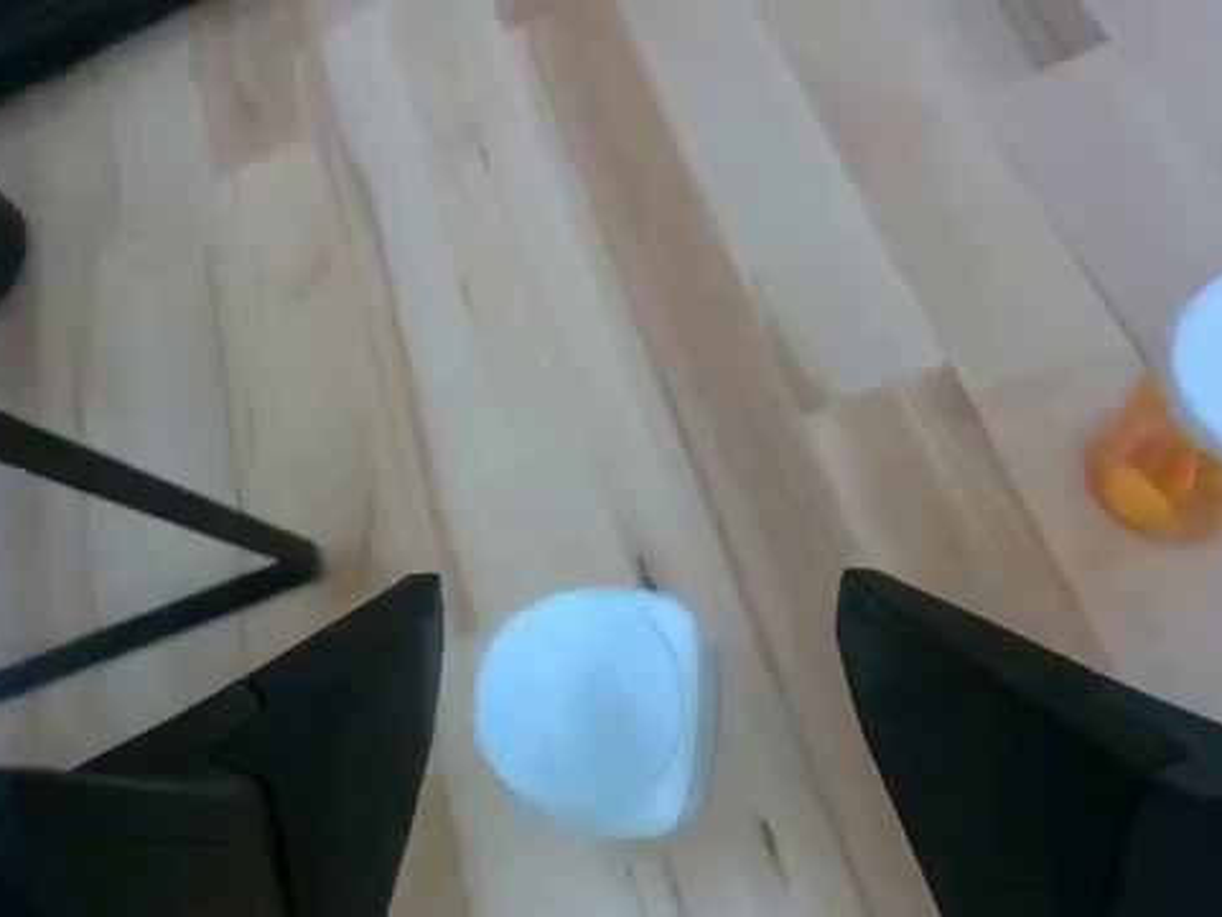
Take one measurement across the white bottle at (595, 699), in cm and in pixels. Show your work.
Real size ≈ 4.4 cm
Edge pixels: (595, 589), (595, 836)
Size in pixels = 836 − 589 = 247 px
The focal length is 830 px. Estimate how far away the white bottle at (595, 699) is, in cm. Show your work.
Distance from the camera = focal length × real size / size in pixels = 830 × 4.4 / 247 = 14.8 cm
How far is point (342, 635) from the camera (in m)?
0.085
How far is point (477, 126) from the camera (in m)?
0.311
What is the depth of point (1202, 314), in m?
0.157
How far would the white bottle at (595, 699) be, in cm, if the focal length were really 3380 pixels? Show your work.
Distance from the camera = focal length × real size / size in pixels = 3380 × 4.4 / 247 = 60.2 cm
